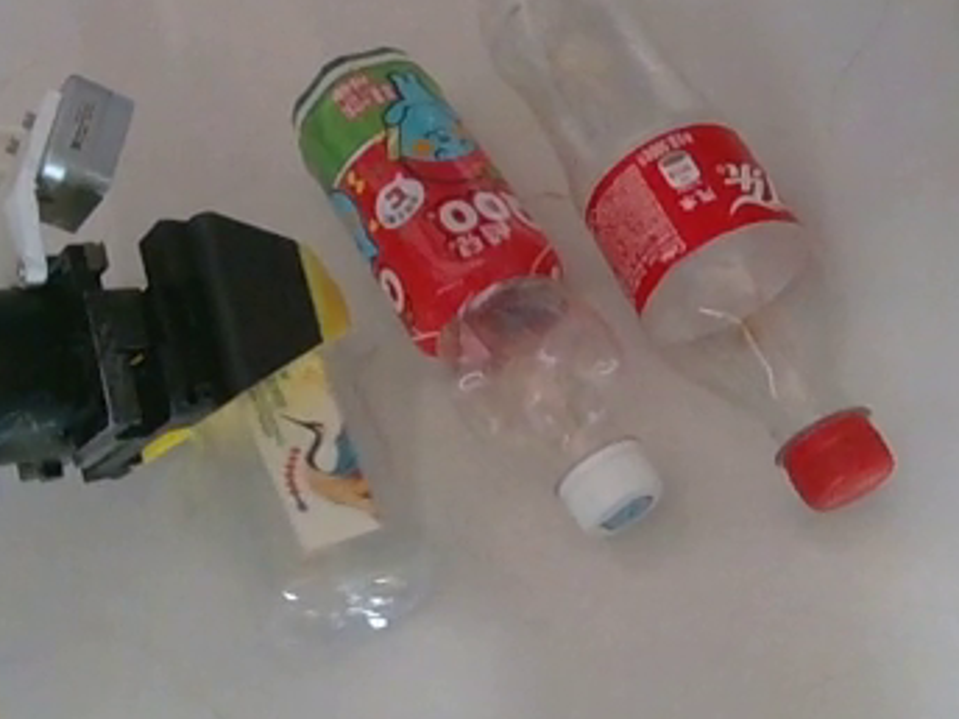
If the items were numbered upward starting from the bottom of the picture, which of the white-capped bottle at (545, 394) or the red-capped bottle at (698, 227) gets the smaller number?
The white-capped bottle
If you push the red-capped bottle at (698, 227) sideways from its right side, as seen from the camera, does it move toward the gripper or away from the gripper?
Toward the gripper
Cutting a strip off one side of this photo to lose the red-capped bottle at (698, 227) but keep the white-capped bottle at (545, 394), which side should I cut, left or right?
Right
